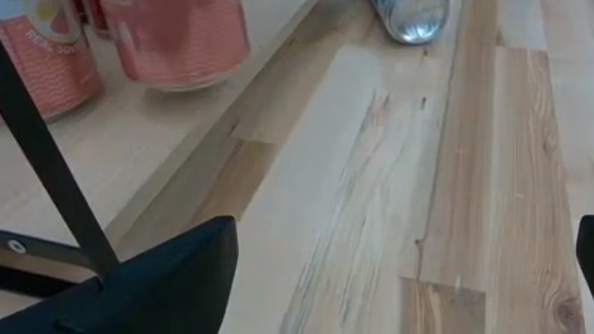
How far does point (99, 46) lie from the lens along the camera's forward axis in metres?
0.339

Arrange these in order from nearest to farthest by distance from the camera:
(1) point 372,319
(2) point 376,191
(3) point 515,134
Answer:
(1) point 372,319 < (2) point 376,191 < (3) point 515,134

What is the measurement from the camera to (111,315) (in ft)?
0.222

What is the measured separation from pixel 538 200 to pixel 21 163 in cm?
27.8

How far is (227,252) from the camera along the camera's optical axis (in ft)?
0.342

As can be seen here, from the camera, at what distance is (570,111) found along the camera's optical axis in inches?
13.20

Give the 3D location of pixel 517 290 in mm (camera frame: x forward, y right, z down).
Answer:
(229, 110, 62)

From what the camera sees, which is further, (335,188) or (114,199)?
(335,188)

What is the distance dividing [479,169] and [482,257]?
72 millimetres

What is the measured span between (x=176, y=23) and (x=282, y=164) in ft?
0.381

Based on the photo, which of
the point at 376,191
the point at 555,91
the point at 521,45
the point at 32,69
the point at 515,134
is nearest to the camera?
the point at 32,69

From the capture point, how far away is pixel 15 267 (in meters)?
0.275

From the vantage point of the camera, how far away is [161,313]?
79 millimetres

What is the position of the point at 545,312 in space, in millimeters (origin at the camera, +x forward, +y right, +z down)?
(218, 119, 70)

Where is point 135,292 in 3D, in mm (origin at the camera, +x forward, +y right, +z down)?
(74, -23, 18)

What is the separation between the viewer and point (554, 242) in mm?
248

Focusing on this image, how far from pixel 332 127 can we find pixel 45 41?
0.578ft

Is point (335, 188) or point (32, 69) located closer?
point (32, 69)

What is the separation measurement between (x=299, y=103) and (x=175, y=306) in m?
0.296

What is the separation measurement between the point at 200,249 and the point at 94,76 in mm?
223

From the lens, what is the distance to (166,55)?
23.9cm

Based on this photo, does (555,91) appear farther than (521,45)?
No

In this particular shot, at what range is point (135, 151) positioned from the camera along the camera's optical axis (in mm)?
252
